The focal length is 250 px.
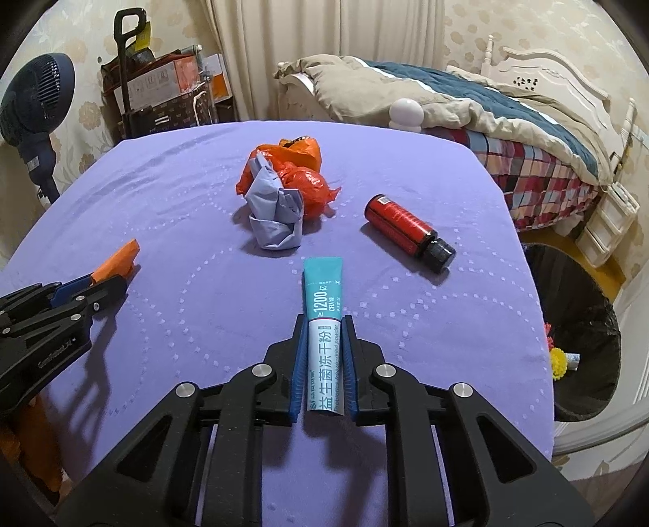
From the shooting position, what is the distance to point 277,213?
6.46 inches

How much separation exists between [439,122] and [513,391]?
465 mm

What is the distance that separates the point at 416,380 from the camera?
0.228 feet

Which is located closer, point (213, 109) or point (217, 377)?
point (217, 377)

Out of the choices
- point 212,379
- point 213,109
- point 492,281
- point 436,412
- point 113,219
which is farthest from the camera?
point 213,109

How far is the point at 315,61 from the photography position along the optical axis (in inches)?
32.89

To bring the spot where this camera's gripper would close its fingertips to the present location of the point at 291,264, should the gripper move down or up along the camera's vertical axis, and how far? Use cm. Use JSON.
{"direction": "up", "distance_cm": 3.5}

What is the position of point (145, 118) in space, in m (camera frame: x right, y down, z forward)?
(-0.631, -0.502, 0.598)

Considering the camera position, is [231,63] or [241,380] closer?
[241,380]

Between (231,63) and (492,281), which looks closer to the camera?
(492,281)

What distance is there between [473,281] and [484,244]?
0.147ft

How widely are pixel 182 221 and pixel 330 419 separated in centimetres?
19.9

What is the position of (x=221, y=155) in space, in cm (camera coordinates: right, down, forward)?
(-13.7, -14.1, 29.0)

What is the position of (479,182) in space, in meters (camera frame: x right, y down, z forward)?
(0.179, -0.092, 0.240)

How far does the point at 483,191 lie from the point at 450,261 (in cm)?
13.8

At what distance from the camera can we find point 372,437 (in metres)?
0.093

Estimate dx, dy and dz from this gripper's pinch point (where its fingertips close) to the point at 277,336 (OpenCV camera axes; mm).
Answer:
(-27, 4, 1)

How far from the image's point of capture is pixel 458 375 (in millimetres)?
109

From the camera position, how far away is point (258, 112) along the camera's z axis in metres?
1.679

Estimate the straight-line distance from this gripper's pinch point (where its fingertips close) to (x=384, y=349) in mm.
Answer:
32

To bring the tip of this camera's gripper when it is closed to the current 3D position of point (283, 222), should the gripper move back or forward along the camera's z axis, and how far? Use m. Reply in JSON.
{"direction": "forward", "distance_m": 0.036}

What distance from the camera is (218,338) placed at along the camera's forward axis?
0.421 ft

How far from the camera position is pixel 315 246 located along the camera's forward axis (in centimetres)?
17.5

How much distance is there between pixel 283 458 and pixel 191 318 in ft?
0.318

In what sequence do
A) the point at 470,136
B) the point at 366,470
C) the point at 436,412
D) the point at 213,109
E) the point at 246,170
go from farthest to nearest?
the point at 213,109 > the point at 470,136 > the point at 246,170 > the point at 366,470 > the point at 436,412

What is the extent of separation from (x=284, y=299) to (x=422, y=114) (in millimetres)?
376

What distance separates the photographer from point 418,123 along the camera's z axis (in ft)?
1.138
